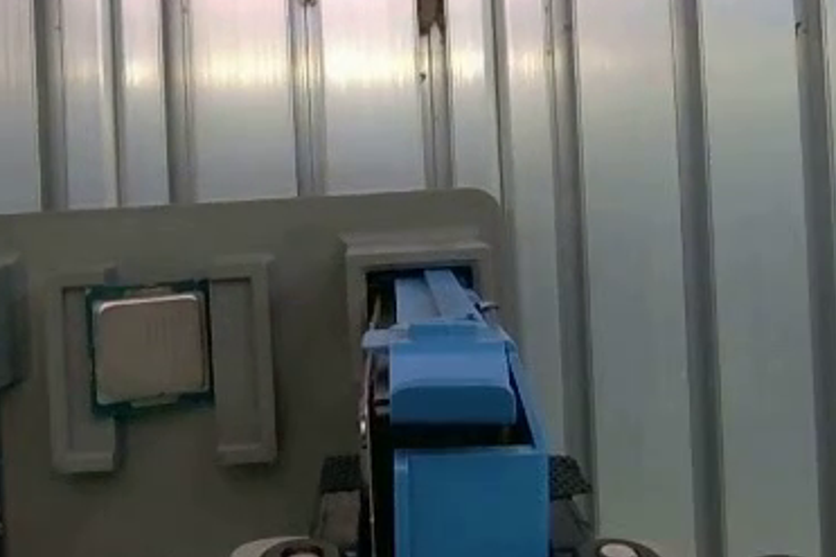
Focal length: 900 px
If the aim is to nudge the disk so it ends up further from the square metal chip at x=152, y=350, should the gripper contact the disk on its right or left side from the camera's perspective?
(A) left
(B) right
(A)

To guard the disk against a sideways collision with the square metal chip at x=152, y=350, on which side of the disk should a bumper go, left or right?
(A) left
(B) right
(A)

